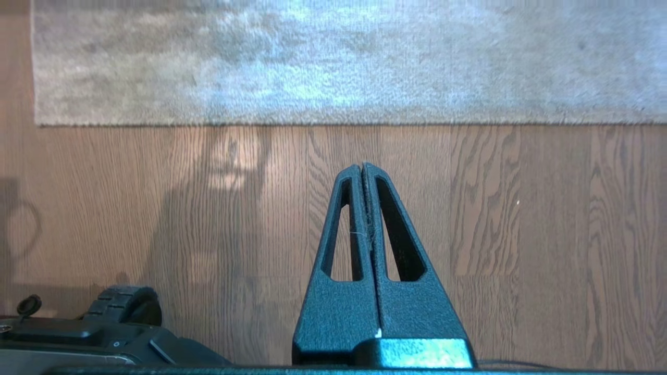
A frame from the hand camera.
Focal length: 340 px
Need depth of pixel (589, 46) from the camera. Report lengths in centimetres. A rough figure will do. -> 59cm.
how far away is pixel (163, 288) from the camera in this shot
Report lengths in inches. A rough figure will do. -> Somewhere near 24in.
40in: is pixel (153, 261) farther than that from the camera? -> no
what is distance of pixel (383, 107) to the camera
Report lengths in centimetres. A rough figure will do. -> Looks like 59cm.
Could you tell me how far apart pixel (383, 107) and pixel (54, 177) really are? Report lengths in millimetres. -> ~598mm
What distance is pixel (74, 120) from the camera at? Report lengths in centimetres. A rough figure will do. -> About 59cm.
